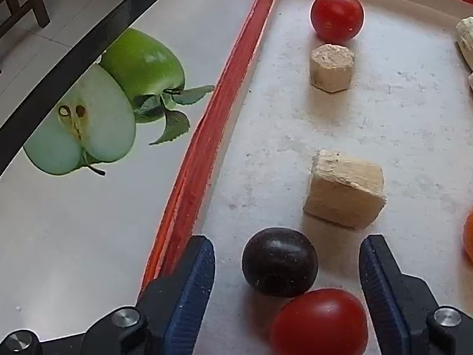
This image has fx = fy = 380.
<question>Splitting the image down the middle, would the right piece hold more or less of the red tomato located at (319,328) than the left piece?</question>
<answer>more</answer>
<question>Would a line sliding down from the top of the photo reach the red tomato located at (319,328) before the dark plum?</question>
<answer>no</answer>
